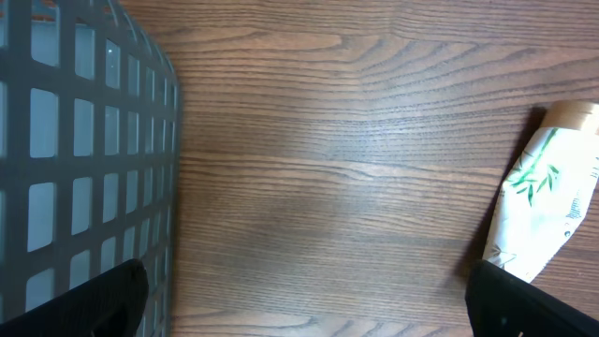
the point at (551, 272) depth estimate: 0.304 meters
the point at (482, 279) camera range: 0.083 meters
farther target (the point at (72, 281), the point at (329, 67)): the point at (329, 67)
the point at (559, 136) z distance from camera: 0.262 meters
